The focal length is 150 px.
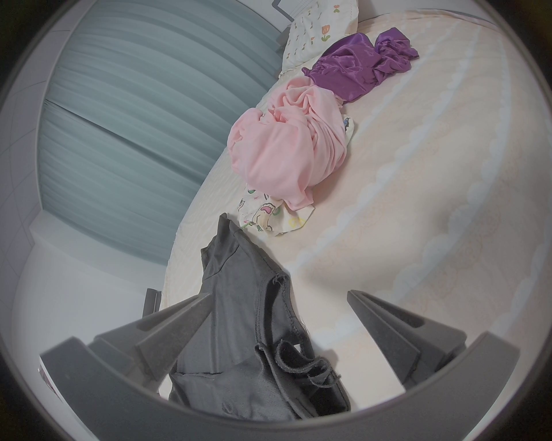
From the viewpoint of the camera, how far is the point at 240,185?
1.299ft

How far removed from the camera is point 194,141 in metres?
1.206

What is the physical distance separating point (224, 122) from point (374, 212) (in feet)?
4.892

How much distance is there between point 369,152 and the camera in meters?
0.142

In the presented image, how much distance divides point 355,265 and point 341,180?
9.5 centimetres

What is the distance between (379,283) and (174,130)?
5.498 ft

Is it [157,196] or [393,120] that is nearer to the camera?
[393,120]

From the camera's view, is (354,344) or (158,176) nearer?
(354,344)

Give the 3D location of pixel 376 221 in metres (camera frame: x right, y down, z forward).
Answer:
(0.087, 0.001, 0.114)

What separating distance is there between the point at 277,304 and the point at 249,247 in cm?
8.1

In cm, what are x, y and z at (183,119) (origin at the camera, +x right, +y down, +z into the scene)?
(-82.8, -91.2, 105.0)

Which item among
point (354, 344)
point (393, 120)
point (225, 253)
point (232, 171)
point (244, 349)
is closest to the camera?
point (354, 344)

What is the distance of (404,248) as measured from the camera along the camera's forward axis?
89 millimetres

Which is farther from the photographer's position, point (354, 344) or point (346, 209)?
point (346, 209)

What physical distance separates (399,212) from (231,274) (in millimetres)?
250

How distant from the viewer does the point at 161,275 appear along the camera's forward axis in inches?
80.04

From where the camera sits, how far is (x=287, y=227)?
17.8 cm

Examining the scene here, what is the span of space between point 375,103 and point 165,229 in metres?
2.356

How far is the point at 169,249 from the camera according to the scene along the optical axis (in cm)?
203.3

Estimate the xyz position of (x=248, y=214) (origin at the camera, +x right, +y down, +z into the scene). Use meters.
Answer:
(-0.038, -0.009, 0.209)

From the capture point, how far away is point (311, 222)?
16.9 cm

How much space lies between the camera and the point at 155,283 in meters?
1.839

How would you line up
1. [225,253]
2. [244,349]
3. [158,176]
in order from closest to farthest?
[244,349] < [225,253] < [158,176]
